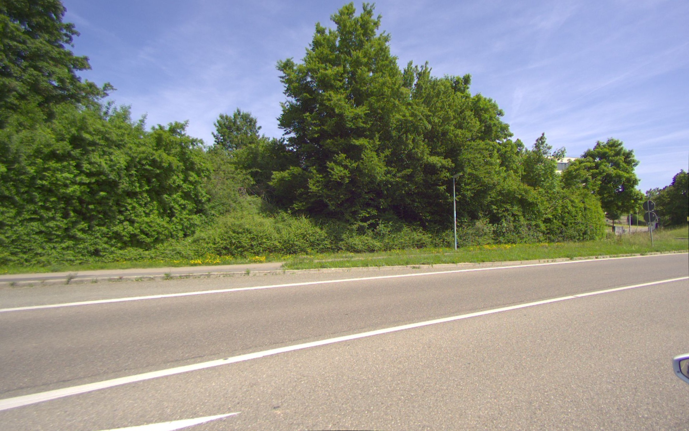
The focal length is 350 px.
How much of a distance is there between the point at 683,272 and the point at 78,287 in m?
16.0

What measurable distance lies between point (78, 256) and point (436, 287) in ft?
36.7

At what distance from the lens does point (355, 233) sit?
59.3 feet

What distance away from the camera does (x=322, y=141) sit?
17.2 m

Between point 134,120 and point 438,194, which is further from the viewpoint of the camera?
point 438,194

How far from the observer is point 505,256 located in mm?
13656

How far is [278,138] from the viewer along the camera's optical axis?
2238 cm

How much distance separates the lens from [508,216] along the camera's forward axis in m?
24.6

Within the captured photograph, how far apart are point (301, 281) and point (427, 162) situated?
1411 cm

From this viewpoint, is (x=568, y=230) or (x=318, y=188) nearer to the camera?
(x=318, y=188)

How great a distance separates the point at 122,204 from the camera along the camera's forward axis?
1207cm

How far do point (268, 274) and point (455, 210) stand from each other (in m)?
16.1

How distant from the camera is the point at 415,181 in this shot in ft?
63.7

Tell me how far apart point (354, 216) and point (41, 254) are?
40.3 ft

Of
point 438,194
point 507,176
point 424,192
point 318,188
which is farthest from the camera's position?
point 507,176

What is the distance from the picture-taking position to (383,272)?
9968mm

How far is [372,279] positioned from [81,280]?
688 cm

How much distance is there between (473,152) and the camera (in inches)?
864

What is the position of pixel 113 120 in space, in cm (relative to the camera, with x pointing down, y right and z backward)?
(-368, -919, -1388)

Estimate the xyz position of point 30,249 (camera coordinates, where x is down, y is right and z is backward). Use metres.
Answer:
(0.92, -9.51, -10.60)

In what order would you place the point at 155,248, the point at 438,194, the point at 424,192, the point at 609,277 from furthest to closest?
the point at 438,194 > the point at 424,192 > the point at 155,248 > the point at 609,277

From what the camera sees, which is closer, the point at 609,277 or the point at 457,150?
the point at 609,277

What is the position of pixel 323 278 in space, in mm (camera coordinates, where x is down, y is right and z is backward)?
(1427, -586, -8702)
